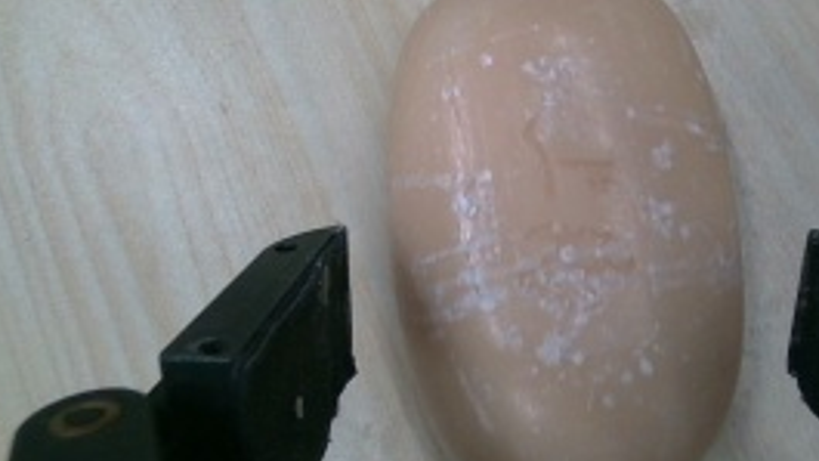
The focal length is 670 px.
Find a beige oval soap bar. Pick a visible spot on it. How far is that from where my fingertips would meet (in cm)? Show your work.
Where the fingertips would meet: pixel (558, 258), depth ≈ 11.2 cm
Beige oval soap bar: pixel (564, 196), depth ≈ 10.5 cm
Forward = object depth − fingertip depth = 10.5 − 11.2 = -0.7 cm
Right of the fingertips ≈ 0.0 cm
Down from the fingertips ≈ -1.0 cm
Distance = √(forward² + right² + down²) = √((-0.7)² + 0.0² + (-1.0)²) = 1.2 cm
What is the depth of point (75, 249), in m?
0.132
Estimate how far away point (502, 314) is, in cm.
10.3
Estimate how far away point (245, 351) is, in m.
0.065
